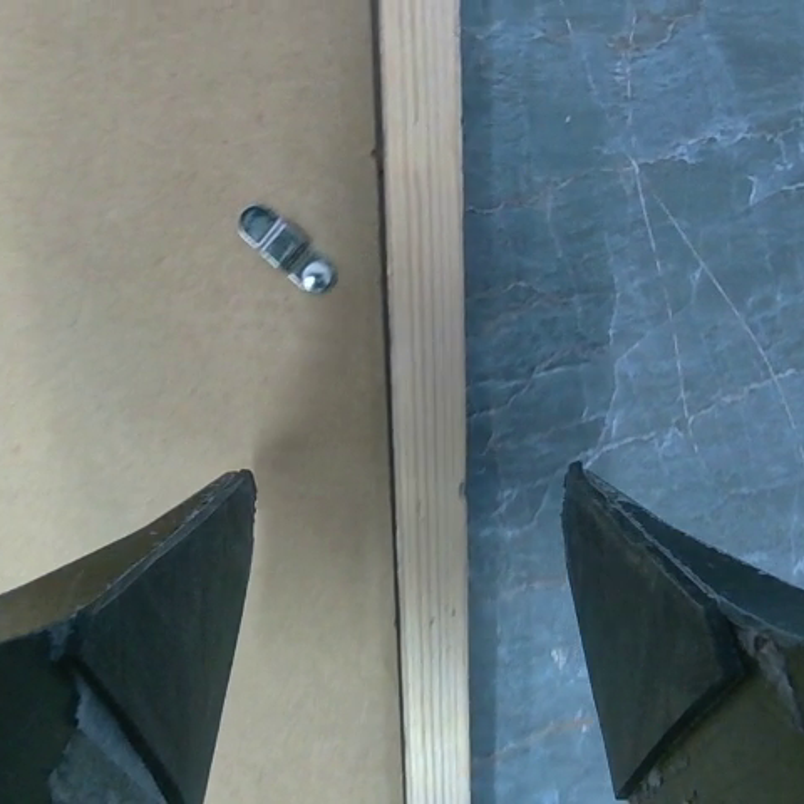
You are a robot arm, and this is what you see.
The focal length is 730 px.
Compared with the jaws, is the metal clip at [273, 235] on the left or the right? Reply in plain English.
=> In this image, the metal clip at [273, 235] sits on the gripper's left.
In the direction the gripper is pointing, how far off is the metal clip at [273, 235]? Report lengths in centimetres. Reply in plain English.
=> Only counting the approach direction, the metal clip at [273, 235] is forward of the fingertip plane by 4.3cm.
